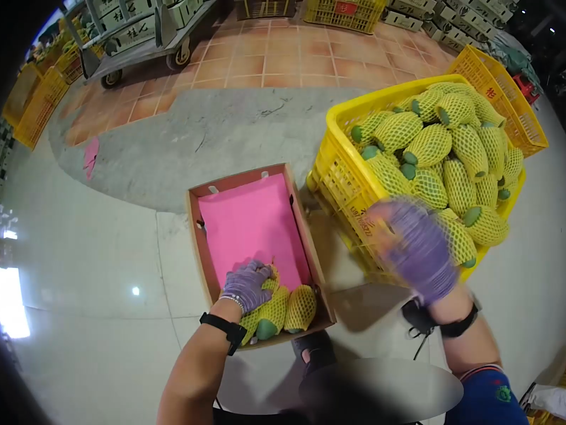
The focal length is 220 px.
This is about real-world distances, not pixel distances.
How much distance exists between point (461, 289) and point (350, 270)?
401 millimetres

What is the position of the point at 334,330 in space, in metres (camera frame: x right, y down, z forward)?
(0.142, 0.346, 0.557)

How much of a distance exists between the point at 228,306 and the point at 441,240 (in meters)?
0.35

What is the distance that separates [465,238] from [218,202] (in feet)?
1.93

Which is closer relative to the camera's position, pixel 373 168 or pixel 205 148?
pixel 373 168

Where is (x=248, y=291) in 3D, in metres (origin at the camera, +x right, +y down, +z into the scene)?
(-0.071, 0.154, 0.405)

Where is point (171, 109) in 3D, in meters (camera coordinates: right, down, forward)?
(-0.452, -0.398, 0.709)

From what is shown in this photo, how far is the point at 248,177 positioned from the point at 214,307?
0.34 meters

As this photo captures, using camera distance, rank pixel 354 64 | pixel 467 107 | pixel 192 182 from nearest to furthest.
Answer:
pixel 467 107 < pixel 192 182 < pixel 354 64

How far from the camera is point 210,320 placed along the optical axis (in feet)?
1.10

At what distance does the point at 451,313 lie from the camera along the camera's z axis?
0.18m

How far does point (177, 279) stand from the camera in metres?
0.58

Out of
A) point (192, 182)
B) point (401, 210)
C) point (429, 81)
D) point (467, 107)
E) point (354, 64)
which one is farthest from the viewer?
point (354, 64)

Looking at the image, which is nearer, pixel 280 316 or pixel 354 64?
pixel 280 316

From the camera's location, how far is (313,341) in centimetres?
48.0

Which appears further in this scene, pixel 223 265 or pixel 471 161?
pixel 223 265

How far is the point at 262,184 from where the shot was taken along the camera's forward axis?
584mm

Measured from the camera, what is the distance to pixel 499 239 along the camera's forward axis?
0.26 m

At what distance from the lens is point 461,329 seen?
170mm

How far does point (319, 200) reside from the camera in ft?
2.01

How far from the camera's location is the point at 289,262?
569mm

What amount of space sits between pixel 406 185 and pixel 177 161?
0.66m

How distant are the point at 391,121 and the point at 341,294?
478 mm
